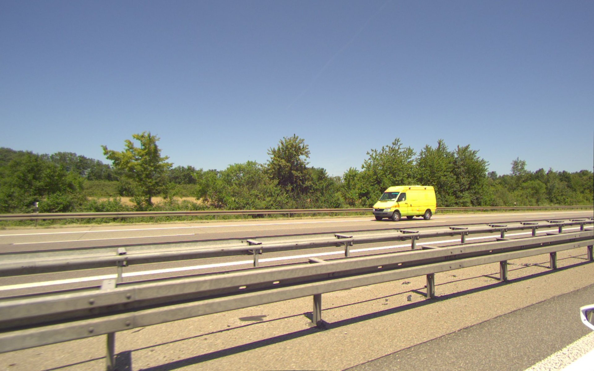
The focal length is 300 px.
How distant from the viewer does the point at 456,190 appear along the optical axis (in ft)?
133

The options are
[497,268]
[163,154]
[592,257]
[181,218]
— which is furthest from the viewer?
[163,154]

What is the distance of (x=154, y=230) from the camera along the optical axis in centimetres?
1407

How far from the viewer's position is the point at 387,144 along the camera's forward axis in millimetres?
37633

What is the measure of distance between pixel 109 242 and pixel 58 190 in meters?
13.7

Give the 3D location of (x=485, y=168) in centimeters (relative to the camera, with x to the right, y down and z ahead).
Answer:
(2580, -256, 4213)

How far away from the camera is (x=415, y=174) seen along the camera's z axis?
42.3m

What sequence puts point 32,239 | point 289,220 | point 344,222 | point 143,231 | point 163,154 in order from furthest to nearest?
point 163,154 → point 289,220 → point 344,222 → point 143,231 → point 32,239

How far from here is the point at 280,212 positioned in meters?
26.8

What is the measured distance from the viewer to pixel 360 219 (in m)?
21.9

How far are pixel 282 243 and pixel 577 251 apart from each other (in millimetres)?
8173

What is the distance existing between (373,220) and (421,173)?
2221 cm

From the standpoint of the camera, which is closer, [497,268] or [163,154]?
[497,268]

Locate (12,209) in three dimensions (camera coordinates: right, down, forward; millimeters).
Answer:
(-7912, 566, 8407)

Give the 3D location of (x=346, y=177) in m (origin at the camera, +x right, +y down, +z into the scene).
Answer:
(5.04, -1.09, 32.88)

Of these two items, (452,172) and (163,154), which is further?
(452,172)

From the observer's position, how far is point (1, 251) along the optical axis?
8.33 m

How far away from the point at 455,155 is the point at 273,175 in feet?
90.1

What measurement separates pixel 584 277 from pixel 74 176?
27621mm

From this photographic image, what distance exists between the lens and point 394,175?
1380 inches

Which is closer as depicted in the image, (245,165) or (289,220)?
(289,220)

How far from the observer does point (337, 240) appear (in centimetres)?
638

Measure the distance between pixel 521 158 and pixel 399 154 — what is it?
33.3 meters
